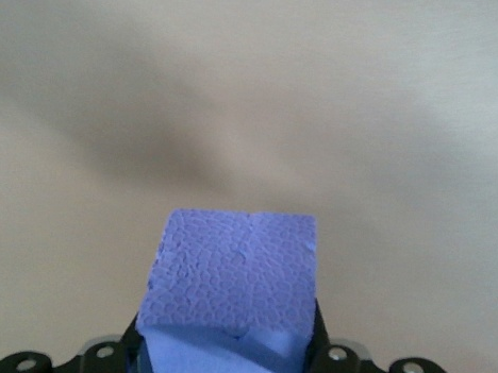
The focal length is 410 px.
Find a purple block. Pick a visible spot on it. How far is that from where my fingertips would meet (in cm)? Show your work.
Where the fingertips would meet: pixel (231, 330), depth ≈ 16.4 cm
Purple block: pixel (225, 323), depth ≈ 12.0 cm
Ahead = object depth - fingertip depth = 12.0 - 16.4 = -4.4 cm
Right of the fingertips ≈ 0.1 cm
Down from the fingertips ≈ -1.9 cm
Distance = √(ahead² + right² + down²) = √((-4.4)² + 0.1² + (-1.9)²) = 4.8 cm
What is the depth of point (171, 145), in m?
0.26
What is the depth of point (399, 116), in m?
0.25
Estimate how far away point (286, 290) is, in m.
0.13
